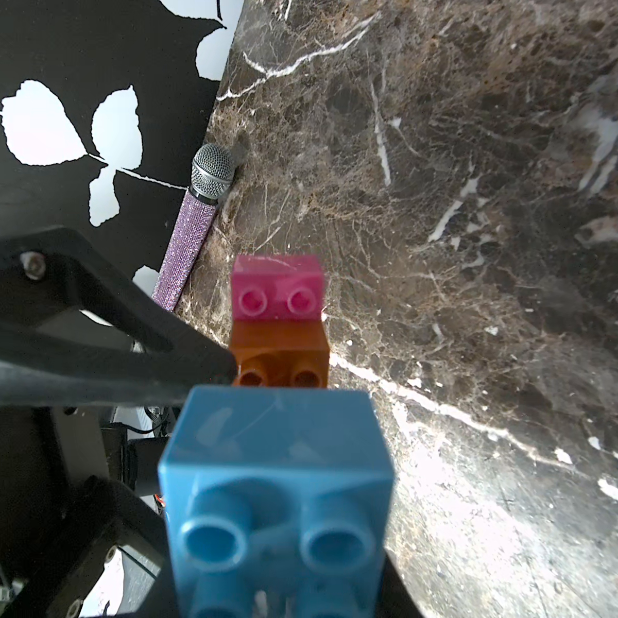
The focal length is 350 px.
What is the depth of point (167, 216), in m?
0.591
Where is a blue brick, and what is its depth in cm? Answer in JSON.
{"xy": [275, 468], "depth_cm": 4.7}
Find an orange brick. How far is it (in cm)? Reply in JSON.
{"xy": [278, 350], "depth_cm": 10.5}
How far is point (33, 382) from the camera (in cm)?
7.1
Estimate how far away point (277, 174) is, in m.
0.354
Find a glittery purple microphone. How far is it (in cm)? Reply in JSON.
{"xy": [213, 170], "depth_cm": 40.0}
